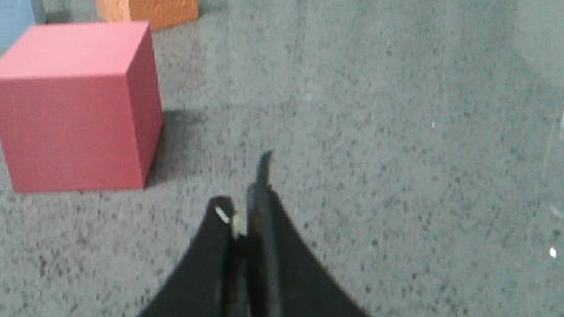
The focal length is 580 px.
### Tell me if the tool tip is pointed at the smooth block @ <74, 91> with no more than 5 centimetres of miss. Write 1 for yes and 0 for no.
0

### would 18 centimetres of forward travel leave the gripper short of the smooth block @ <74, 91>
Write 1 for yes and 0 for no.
0

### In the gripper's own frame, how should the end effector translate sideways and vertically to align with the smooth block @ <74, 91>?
left 7.2 centimetres / down 2.1 centimetres

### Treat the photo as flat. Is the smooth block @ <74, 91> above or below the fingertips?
above

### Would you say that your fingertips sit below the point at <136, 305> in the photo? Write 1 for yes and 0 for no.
0

